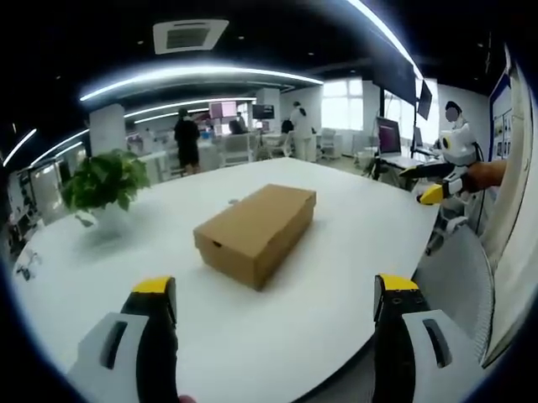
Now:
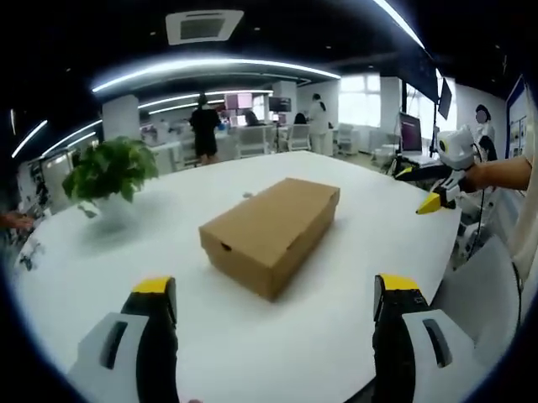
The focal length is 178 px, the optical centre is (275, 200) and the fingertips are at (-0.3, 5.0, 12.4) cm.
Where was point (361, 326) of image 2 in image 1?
[342, 312]
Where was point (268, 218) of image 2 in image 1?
[252, 220]
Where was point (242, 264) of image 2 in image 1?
[231, 259]
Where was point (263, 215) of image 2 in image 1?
[247, 217]
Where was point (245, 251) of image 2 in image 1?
[233, 246]
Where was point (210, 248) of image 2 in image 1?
[203, 248]
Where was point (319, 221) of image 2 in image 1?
[297, 220]
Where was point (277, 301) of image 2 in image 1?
[264, 290]
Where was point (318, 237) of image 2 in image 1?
[298, 234]
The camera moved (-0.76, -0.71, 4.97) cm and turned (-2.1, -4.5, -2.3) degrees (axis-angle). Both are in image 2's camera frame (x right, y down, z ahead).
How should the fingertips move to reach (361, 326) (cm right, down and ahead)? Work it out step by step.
In image 1: (342, 312)
Lens distortion: too large to triangulate
Depth ≈ 19.1 cm
Right of the camera ≈ 12.8 cm
Down from the camera ≈ 18.7 cm
From the fingertips = (right, down, depth) − fingertips = (12.8, 18.7, 19.1) − (-0.3, 5.0, 12.4) = (13.1, 13.7, 6.7) cm
Would the fingertips close on that exact spot? no
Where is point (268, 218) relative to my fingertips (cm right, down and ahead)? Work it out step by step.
In image 1: (252, 220)
Lens distortion: small
Without the rotation = (252, 220) rotated by (2.1, 4.5, 2.3) degrees = (266, 213)
Parallax in y = 213 − 218 = -5 px, too small to triangulate
Depth ≈ 30.8 cm
Right of the camera = (x − centre x) × depth / focal length = (268 − 275) × 30.8 / 178 = -1.2 cm
Down from the camera = (y − centre y) × depth / focal length = (218 − 200) × 30.8 / 178 = 3.1 cm
From the fingertips = (right, down, depth) − fingertips = (-1.2, 3.1, 30.8) − (-0.3, 5.0, 12.4) = (-0.9, -1.9, 18.4) cm
Would the fingertips close on that exact spot? no
